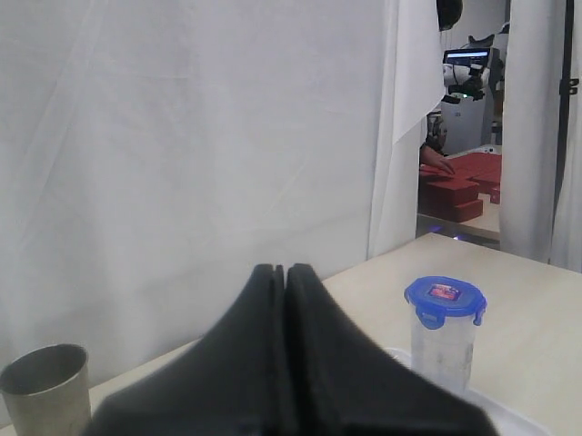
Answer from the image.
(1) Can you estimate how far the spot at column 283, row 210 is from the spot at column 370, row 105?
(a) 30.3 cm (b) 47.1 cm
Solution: a
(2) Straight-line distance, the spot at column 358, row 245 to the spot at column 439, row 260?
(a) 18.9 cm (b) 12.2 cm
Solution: a
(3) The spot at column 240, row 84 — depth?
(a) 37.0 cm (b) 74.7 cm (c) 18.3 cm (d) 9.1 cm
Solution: b
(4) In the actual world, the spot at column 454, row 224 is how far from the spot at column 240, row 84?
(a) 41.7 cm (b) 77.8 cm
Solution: b
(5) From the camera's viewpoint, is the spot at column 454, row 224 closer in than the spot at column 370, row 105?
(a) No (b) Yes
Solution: a
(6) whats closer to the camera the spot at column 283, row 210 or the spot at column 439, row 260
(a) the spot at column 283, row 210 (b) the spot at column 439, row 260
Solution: a
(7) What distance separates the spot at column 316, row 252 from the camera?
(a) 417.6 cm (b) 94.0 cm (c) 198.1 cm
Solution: b
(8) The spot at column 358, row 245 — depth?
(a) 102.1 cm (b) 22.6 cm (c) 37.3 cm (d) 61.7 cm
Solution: a
